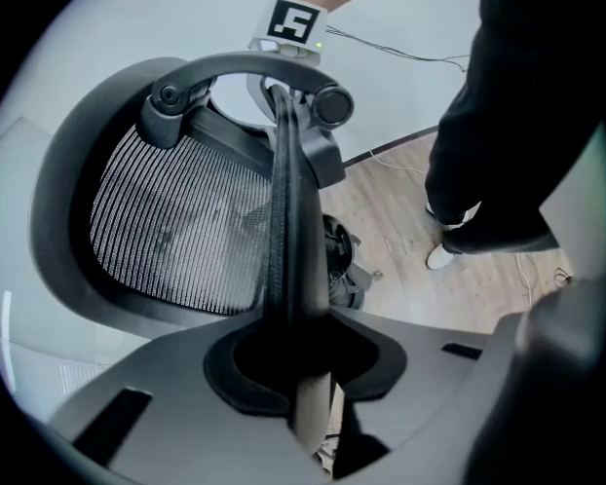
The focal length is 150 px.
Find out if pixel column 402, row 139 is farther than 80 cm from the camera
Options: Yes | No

Yes

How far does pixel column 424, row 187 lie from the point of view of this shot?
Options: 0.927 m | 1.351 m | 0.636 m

0.927 m

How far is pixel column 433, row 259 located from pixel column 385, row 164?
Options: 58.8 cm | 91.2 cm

91.2 cm

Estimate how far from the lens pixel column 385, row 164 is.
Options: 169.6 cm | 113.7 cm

113.7 cm

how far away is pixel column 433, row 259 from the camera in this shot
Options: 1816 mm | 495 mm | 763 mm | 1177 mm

763 mm

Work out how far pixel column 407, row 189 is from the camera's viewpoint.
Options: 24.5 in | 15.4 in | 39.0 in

39.0 in

